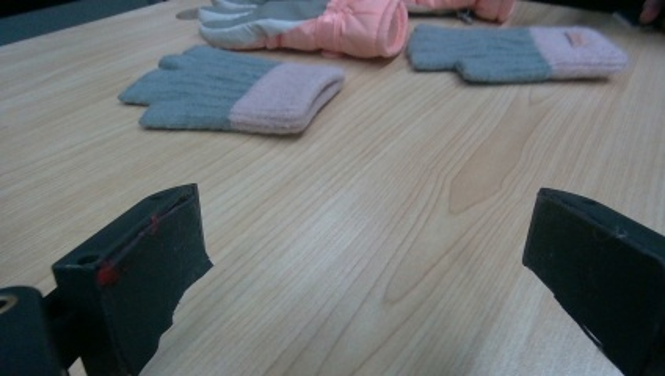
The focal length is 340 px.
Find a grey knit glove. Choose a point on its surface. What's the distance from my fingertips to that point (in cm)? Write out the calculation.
Where the fingertips would meet: at (361, 210), depth ~ 11.4 cm
Grey knit glove: at (215, 90), depth ~ 24.3 cm
Forward = object depth - fingertip depth = 24.3 - 11.4 = 12.9 cm
Right of the fingertips ~ -9.3 cm
Down from the fingertips ~ -7.8 cm
Distance = sqrt(forward**2 + right**2 + down**2) = sqrt(12.9**2 + (-9.3)**2 + (-7.8)**2) = 17.7 cm
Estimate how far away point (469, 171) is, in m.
0.188
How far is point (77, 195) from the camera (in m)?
0.183
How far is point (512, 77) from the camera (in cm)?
25.6
